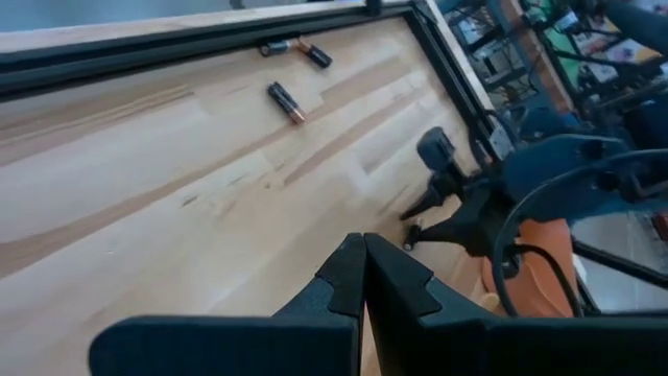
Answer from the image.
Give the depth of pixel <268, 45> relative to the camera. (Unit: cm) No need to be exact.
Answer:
about 36 cm
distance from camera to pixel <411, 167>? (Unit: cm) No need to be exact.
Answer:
about 48 cm
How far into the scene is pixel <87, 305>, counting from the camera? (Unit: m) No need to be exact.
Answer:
about 0.20 m
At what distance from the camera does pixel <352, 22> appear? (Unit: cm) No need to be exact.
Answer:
about 49 cm
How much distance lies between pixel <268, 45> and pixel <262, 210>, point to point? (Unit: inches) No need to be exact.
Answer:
about 7 in
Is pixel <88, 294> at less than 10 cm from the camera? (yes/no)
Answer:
no
